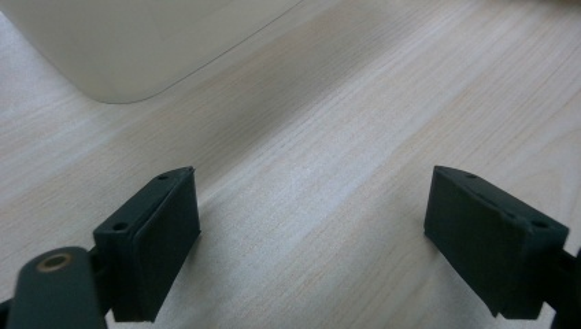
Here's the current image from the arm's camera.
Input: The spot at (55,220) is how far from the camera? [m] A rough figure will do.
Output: 0.10 m
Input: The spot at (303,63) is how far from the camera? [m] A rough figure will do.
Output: 0.14 m
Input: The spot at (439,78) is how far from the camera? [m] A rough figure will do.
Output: 0.14 m
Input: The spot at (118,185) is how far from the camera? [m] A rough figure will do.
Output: 0.11 m
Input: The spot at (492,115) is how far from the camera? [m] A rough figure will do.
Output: 0.13 m
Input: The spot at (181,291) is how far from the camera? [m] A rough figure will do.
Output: 0.09 m
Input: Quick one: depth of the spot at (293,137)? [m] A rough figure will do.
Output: 0.12 m
